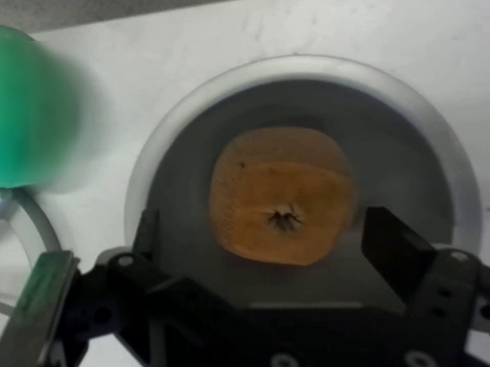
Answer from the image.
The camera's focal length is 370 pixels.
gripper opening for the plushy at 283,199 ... 68 millimeters.
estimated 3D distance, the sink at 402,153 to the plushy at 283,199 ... 58 millimeters.
